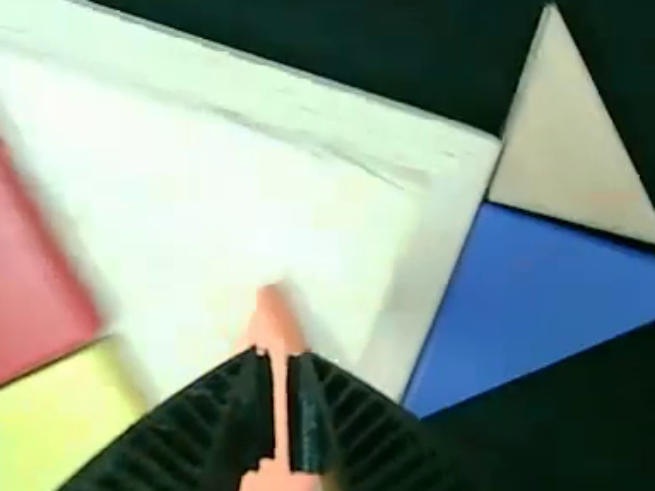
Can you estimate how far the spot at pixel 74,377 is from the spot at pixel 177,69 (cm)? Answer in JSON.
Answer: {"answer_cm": 6.7}
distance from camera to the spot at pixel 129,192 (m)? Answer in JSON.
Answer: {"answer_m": 0.152}
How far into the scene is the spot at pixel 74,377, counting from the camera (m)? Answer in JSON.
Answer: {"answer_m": 0.162}
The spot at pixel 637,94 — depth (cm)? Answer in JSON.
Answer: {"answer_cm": 14.0}
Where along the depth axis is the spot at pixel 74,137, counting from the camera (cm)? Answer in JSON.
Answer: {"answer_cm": 15.0}
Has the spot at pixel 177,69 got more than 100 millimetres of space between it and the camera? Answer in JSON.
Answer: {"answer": true}
